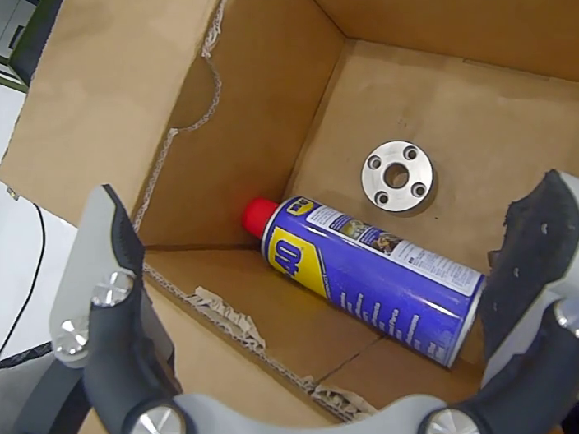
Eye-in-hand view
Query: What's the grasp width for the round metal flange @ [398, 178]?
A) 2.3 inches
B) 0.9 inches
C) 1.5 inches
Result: A) 2.3 inches
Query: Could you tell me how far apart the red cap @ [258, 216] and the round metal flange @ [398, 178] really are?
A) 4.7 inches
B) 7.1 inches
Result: A) 4.7 inches
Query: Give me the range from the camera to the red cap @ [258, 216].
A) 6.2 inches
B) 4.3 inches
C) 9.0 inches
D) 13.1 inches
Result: D) 13.1 inches
